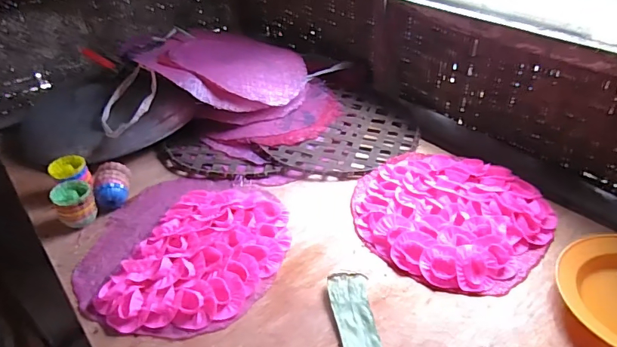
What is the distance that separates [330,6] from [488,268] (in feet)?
2.989

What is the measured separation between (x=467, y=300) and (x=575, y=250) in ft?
0.598

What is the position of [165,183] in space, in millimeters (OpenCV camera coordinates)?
(-284, 20, 877)

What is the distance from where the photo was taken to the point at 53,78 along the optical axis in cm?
139.5

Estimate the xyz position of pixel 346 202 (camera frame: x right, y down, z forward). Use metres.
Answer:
(0.070, 0.054, 0.813)

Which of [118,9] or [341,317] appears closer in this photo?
[341,317]

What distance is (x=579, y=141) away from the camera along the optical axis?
865mm

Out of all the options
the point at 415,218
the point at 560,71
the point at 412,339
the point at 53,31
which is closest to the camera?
the point at 412,339

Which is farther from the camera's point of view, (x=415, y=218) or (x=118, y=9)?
(x=118, y=9)

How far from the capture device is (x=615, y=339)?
1.860ft

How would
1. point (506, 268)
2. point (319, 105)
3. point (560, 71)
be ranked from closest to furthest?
1. point (506, 268)
2. point (560, 71)
3. point (319, 105)

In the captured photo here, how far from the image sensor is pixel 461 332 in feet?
1.988

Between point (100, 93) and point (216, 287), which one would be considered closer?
point (216, 287)

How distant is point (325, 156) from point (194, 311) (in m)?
0.421

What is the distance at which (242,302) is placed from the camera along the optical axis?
2.108ft

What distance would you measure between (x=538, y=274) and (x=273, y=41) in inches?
46.06

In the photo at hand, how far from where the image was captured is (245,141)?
95.4 centimetres

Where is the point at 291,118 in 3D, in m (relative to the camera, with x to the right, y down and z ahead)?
(-0.038, -0.126, 1.010)

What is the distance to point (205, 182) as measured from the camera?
875 mm

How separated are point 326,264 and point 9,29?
118.9cm

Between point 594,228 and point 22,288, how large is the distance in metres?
1.682

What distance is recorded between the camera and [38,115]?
0.985 m

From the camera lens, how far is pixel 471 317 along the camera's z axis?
62.2 centimetres
